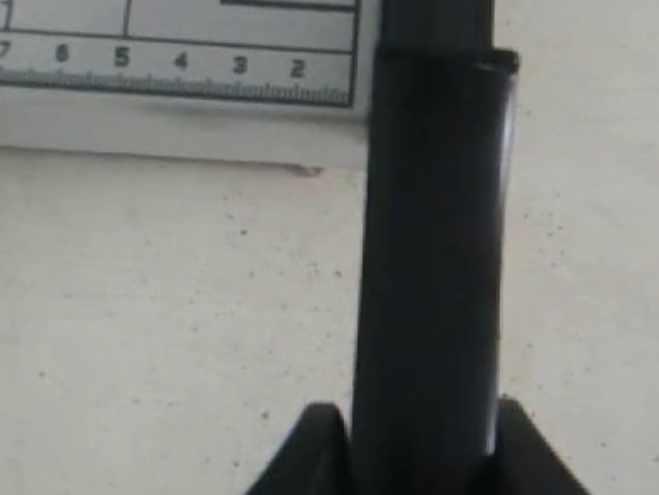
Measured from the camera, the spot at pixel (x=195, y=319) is 18 centimeters away.
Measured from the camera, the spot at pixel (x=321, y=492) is 9 centimeters away.
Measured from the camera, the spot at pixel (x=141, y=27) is 15 centimeters away.
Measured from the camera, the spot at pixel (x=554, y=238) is 17 centimeters away.
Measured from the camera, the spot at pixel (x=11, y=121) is 16 centimeters away.
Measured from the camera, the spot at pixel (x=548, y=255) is 17 centimeters away.
